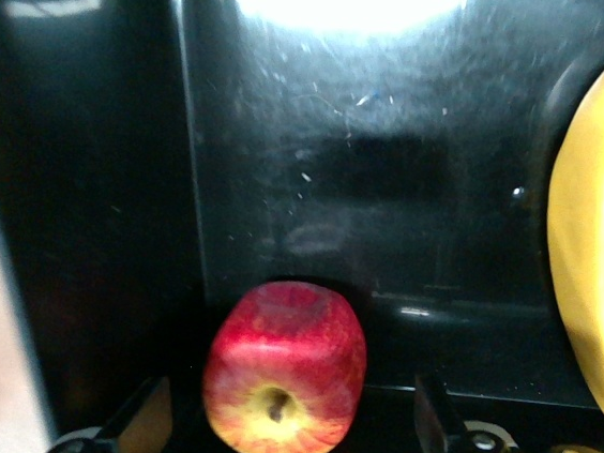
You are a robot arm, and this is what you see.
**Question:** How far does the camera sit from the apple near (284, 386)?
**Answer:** It's 15.2 cm away.

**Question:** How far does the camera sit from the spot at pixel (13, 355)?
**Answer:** It's 19.4 cm away.

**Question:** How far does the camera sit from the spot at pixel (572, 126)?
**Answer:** It's 15.3 cm away.

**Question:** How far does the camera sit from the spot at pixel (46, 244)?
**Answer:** It's 12.4 cm away.

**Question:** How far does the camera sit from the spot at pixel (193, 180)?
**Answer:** It's 19.8 cm away.

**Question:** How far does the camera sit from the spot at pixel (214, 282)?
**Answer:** It's 21.7 cm away.

